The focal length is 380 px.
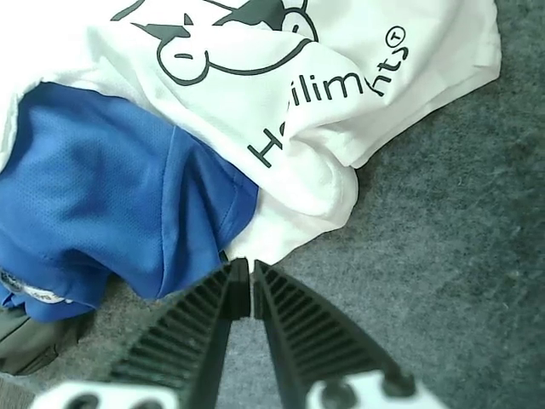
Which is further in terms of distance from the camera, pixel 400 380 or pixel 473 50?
pixel 473 50

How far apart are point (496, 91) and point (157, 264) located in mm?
220

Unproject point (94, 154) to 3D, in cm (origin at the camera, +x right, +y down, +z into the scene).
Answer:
(-8.7, -2.5, 18.9)

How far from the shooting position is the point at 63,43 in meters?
0.179

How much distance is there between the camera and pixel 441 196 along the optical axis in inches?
9.35

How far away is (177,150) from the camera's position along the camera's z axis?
19.8 cm

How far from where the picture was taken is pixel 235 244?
24.7cm

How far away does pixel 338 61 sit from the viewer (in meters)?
0.208

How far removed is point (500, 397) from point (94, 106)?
295mm

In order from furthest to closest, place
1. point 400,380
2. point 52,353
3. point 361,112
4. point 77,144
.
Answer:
point 52,353 → point 361,112 → point 77,144 → point 400,380

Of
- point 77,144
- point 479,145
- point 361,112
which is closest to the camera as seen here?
point 77,144

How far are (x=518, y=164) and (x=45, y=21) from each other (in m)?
0.313

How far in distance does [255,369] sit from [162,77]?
19.6cm

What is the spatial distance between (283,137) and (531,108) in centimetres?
14.9

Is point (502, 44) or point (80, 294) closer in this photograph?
point (80, 294)

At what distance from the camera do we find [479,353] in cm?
24.4

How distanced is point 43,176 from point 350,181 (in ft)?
0.512

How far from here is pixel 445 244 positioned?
0.788ft

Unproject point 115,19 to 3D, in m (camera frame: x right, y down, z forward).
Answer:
(-0.089, -0.106, 0.221)

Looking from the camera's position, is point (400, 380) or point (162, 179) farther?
point (162, 179)

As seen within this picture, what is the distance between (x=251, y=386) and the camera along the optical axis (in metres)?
0.266

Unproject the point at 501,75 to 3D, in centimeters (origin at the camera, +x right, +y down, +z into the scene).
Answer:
(13.6, -7.6, 22.7)

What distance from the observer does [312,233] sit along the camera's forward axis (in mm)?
240
